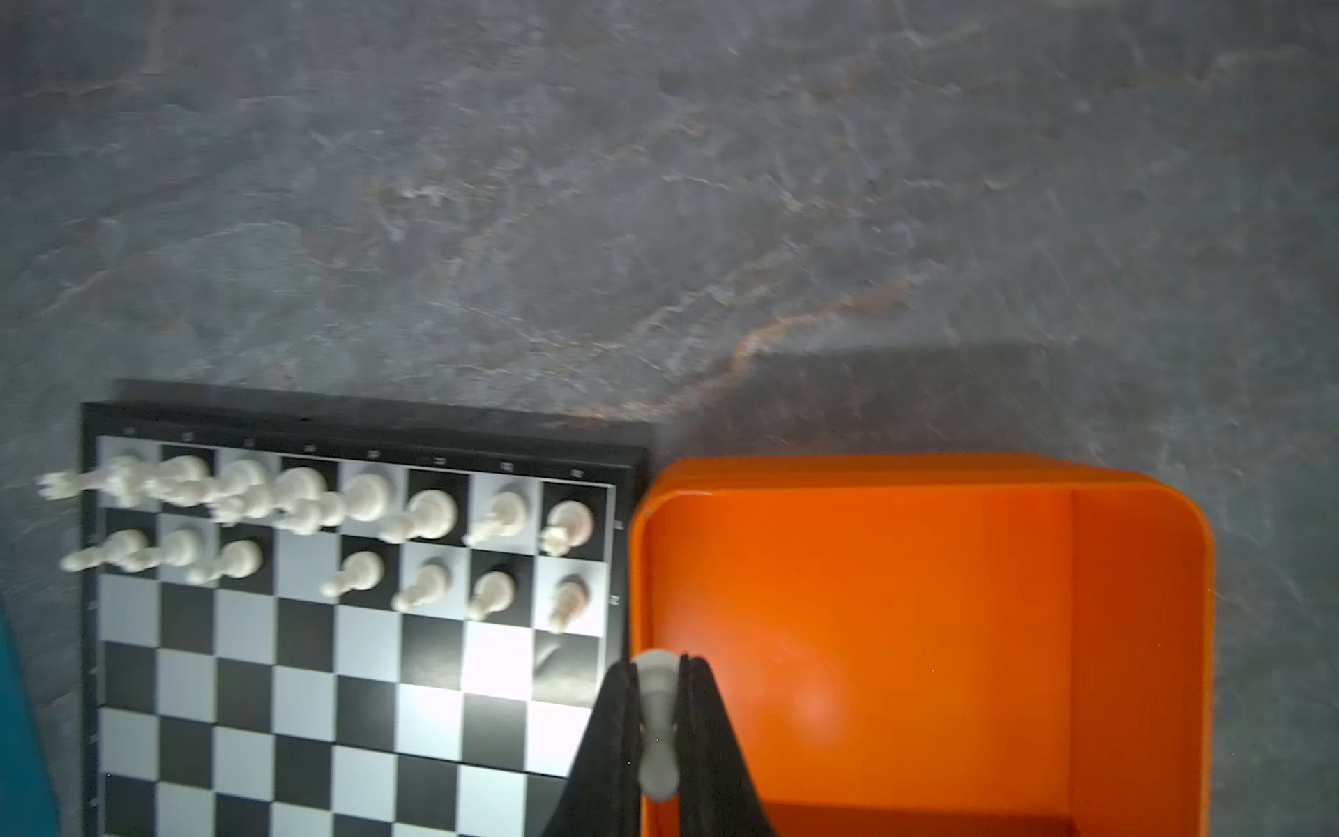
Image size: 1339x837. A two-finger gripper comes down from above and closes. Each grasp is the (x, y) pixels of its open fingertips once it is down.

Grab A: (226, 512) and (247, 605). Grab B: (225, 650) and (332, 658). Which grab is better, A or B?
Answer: A

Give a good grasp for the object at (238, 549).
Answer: [[205, 559], [264, 562]]

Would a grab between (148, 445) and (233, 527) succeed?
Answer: No

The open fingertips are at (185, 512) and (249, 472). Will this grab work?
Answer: No

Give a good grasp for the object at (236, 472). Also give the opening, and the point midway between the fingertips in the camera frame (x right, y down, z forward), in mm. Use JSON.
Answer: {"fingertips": [[211, 448], [222, 534]], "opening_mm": 38, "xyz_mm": [-203, 33, 216]}

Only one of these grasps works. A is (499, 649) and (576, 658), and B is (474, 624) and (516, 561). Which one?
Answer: B

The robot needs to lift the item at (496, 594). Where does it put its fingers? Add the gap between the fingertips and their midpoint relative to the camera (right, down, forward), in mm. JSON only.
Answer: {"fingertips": [[462, 639], [526, 544]], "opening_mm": 51, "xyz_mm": [-71, 72, 206]}

